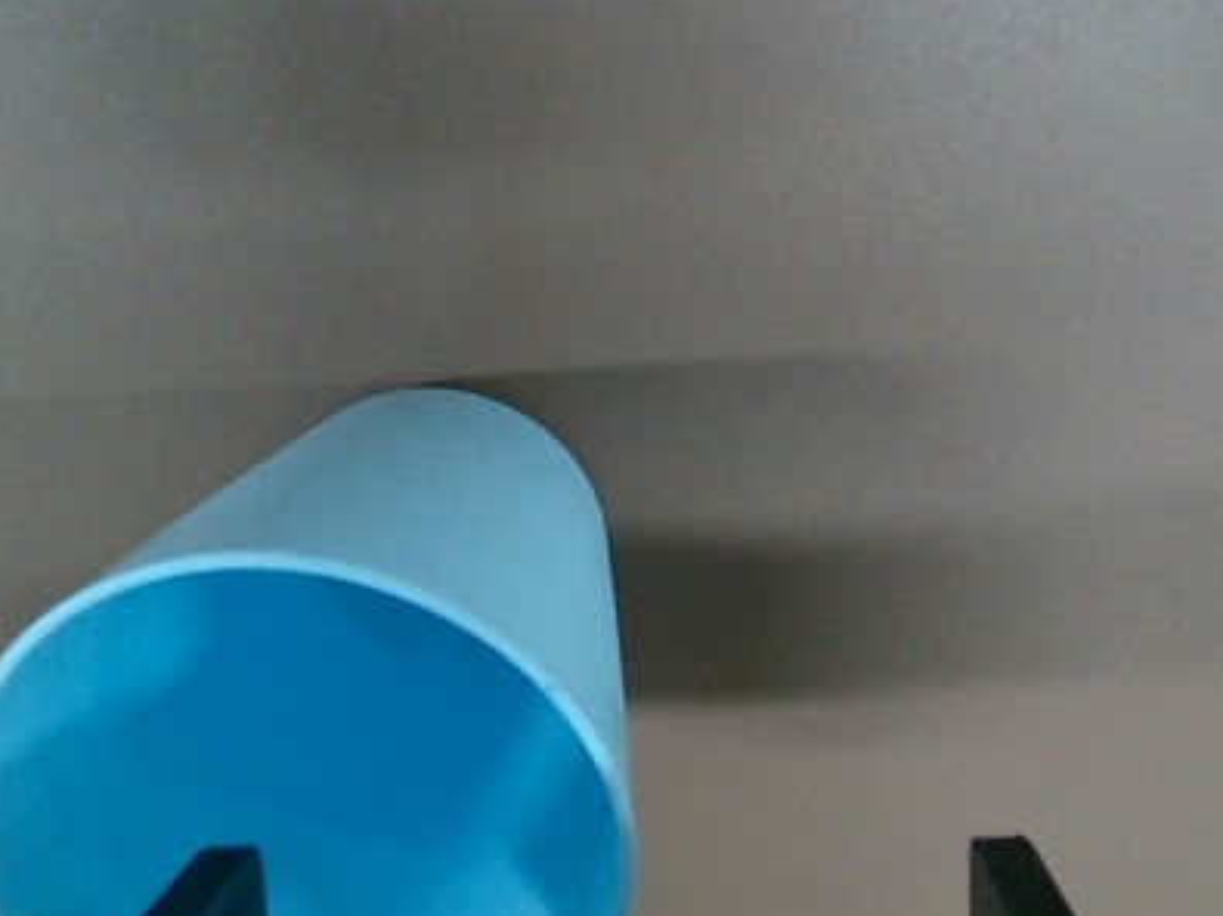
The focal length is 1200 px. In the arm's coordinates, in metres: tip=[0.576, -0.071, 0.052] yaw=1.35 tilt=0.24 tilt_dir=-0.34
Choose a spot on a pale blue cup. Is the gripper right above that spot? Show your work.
Pale blue cup: at (354, 676)
Spot straight below the gripper: (622, 855)
Gap right in the image ~ -0.050 m
Gap up in the image ~ 0.001 m
Image right, in the arm's axes = (cos(yaw), sin(yaw)) = (cos(1.35), sin(1.35)) = (0.219, 0.976)
Image up, in the arm's axes = (-sin(yaw), cos(yaw)) = (-0.976, 0.219)
Move = gap right * image right + gap up * image up = -0.050 * (0.219, 0.976) + 0.001 * (-0.976, 0.219) = (-0.012, -0.049) m
Goal = tip + move = (0.576, -0.071) + (-0.012, -0.049) = (0.564, -0.120) m
Length of the move = sqrt((-0.012)**2 + (-0.049)**2) = 0.050 m
Lined up (within 0.02 m)? 0.050 >= 0.02, so no
